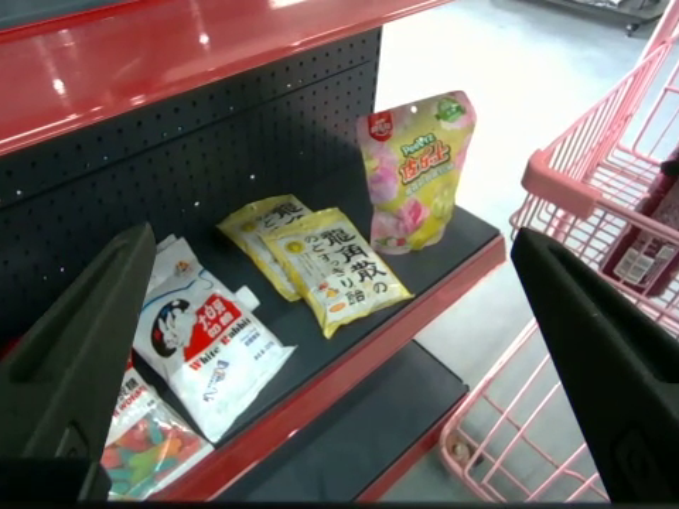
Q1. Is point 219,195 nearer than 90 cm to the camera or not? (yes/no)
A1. Yes.

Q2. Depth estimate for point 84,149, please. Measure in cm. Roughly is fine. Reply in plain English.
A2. Point 84,149 appears at a camera distance of 51 cm.

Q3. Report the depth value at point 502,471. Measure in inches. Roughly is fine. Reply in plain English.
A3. Point 502,471 is at a depth of 36 in.

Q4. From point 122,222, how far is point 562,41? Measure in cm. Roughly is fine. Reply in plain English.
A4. Straight-line distance, point 122,222 to point 562,41: 280 cm.

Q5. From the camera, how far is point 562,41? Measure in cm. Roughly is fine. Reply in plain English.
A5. The z-distance from the camera to point 562,41 is 267 cm.

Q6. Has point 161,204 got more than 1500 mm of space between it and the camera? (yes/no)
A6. No.

